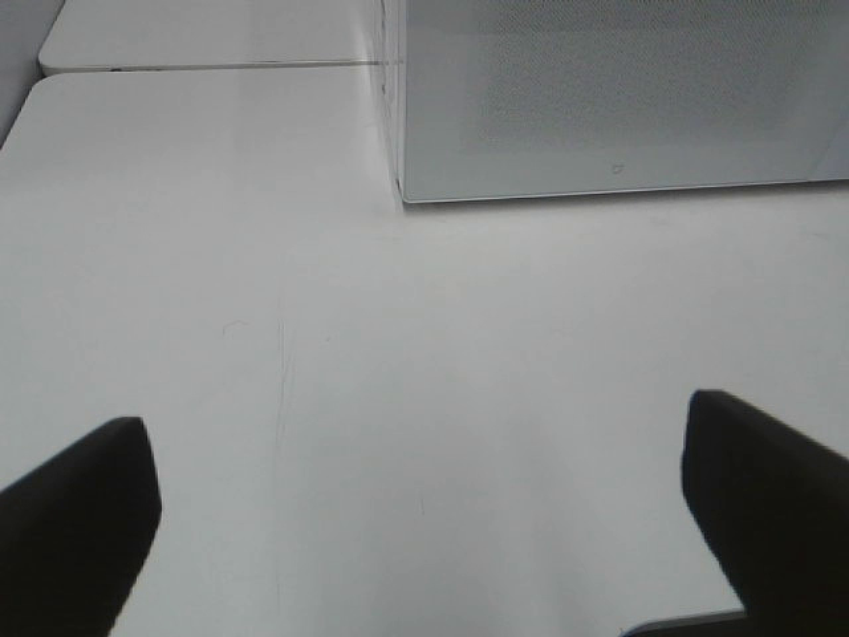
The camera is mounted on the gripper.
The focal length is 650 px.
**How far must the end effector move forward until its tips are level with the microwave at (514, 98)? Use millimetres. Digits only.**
378

